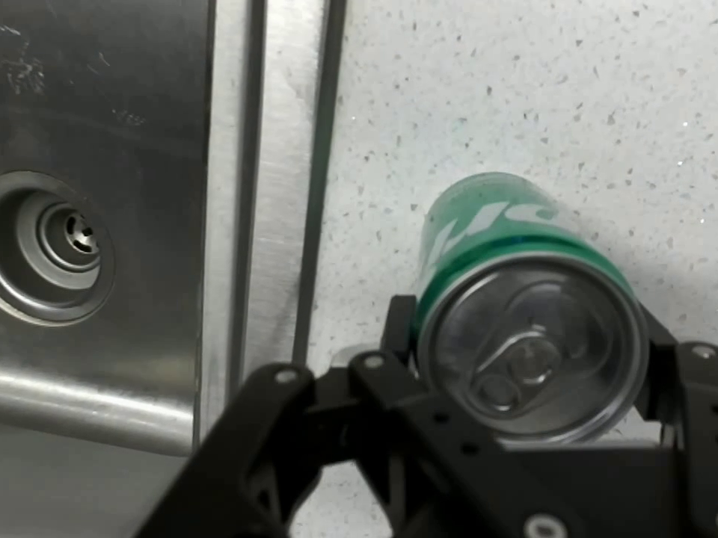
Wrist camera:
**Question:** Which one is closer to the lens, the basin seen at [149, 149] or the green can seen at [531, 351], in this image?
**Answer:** The closer one is the green can.

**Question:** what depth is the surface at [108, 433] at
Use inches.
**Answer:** The camera is 16.5 inches from the surface at [108, 433].

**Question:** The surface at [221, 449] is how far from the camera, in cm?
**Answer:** Looks like 9.8 centimetres.

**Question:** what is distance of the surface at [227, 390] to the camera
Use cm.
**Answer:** Around 26.5 centimetres.

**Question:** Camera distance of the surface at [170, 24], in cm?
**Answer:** I'd say 33.6 centimetres.

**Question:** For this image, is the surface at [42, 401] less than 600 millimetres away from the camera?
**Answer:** yes

